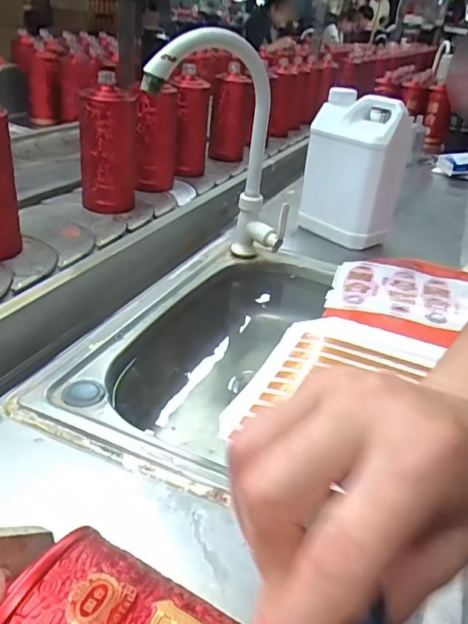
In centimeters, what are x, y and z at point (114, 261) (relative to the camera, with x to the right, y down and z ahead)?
(-15.8, -6.6, 65.2)

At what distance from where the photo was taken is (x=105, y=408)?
45.4 cm

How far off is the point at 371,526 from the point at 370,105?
79.7cm

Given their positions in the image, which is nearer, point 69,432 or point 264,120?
point 69,432

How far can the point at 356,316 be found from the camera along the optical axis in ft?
2.058

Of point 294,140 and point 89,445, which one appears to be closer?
point 89,445

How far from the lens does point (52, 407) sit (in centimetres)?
44.7

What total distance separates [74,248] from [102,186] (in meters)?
0.143

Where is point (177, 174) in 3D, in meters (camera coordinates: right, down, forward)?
(-0.115, -0.282, 1.011)

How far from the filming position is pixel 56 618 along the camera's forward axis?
0.513ft

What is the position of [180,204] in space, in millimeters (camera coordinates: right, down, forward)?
(-96, -195, 896)

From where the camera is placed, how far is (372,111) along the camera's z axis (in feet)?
2.626

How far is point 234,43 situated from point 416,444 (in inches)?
23.55

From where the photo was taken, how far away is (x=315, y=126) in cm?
83.2

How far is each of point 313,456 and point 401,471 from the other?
0.081ft

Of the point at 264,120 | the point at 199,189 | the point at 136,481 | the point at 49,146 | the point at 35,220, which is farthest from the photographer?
the point at 49,146

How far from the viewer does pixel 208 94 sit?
1.012 m

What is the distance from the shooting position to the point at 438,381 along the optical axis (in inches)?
8.81

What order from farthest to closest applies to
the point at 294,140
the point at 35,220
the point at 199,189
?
the point at 294,140, the point at 199,189, the point at 35,220

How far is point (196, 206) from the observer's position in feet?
2.984

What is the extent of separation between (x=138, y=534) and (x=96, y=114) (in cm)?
58.8

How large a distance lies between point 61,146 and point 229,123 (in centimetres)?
38.7

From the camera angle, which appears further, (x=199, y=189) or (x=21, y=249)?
(x=199, y=189)
